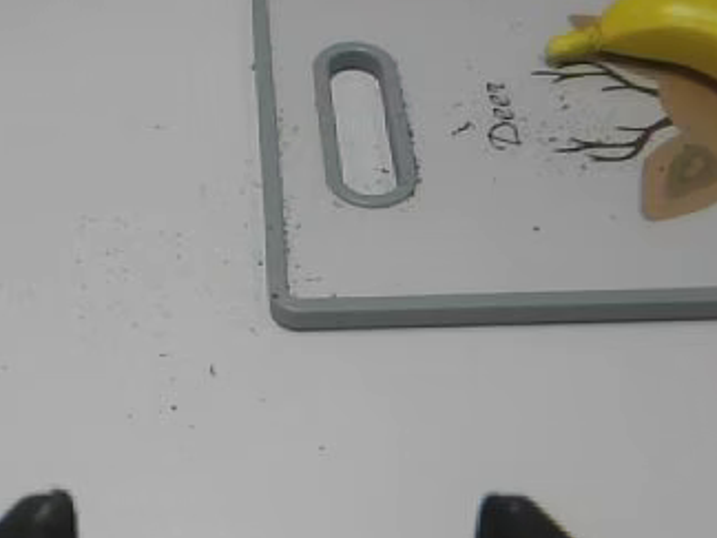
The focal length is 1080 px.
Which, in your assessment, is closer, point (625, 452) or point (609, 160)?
point (625, 452)

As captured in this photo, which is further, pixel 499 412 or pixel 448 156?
pixel 448 156

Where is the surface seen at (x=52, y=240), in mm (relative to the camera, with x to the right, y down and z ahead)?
(-129, -12, 449)

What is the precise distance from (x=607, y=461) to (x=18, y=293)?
23.5cm

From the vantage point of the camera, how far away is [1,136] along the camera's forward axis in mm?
488

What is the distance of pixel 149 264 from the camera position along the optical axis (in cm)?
44.4

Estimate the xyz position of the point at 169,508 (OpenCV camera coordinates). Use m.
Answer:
(-0.066, 0.083, 0.373)

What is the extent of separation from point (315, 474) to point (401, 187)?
0.475ft

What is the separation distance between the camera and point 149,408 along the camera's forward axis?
399 millimetres

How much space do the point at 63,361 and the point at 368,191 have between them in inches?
5.98

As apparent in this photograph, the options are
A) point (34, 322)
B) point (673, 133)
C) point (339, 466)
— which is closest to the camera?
point (339, 466)

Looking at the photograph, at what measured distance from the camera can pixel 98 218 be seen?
45.8 cm

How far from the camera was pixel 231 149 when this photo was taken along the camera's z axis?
0.49 m

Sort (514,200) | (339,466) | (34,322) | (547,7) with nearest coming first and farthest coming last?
(339,466)
(34,322)
(514,200)
(547,7)

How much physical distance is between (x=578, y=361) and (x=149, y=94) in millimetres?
235

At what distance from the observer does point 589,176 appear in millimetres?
487

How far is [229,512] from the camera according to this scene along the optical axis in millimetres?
374

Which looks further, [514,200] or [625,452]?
[514,200]

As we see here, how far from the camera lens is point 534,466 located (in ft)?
1.30

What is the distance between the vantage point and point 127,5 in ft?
1.82

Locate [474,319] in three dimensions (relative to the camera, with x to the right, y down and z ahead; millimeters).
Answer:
(46, 20, 435)

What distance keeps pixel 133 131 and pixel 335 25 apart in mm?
122

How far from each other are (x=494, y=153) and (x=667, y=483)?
167 mm
